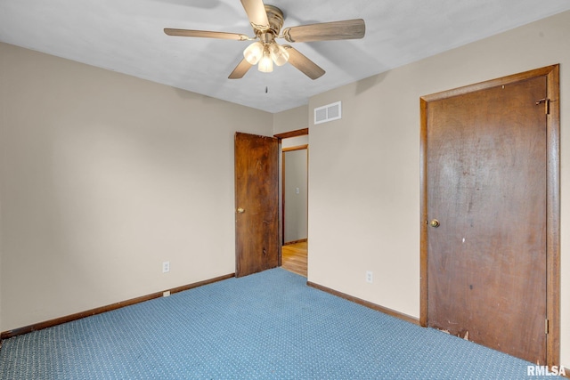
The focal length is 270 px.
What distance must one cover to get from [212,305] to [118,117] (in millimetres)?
2196

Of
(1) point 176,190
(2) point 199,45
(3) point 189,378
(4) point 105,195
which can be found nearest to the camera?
(3) point 189,378

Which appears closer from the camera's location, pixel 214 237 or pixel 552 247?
pixel 552 247

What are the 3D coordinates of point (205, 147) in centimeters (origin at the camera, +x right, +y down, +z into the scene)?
(-103, -55, 342)

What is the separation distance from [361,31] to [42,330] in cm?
341

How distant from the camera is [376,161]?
273 centimetres

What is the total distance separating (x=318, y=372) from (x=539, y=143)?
7.24 ft

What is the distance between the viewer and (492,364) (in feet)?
6.22

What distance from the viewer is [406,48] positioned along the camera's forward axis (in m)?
2.22

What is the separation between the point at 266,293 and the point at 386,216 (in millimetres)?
1648

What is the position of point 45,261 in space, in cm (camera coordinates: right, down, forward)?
(-211, 63, 234)

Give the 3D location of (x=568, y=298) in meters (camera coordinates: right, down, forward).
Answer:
(1.88, 0.72, 1.76)

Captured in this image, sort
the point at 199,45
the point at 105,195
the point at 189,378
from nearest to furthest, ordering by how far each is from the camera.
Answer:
the point at 189,378, the point at 199,45, the point at 105,195

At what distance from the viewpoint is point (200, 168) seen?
338 cm

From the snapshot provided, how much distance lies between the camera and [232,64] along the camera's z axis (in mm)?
2496

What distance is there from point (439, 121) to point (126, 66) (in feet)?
9.73

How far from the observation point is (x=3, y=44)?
2.16 metres

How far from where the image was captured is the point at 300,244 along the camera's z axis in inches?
230

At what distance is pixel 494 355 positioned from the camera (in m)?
1.99

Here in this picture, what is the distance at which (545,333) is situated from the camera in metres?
1.84

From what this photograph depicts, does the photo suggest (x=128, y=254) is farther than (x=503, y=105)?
Yes

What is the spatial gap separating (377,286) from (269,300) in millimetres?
1170
